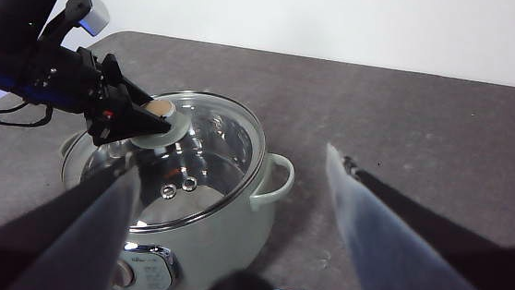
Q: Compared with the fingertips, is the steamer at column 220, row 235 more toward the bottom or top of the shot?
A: The steamer at column 220, row 235 is nearer the bottom of the shot than the fingertips.
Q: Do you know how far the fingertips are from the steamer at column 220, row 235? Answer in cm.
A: About 31.2 cm straight-line.
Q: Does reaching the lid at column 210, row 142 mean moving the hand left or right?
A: It's left for the lid at column 210, row 142.
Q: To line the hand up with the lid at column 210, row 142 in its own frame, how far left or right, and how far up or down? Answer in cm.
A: You'd move 3.2 cm left and 20.0 cm down.
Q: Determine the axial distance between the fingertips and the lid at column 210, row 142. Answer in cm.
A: Looks like 37.3 cm.
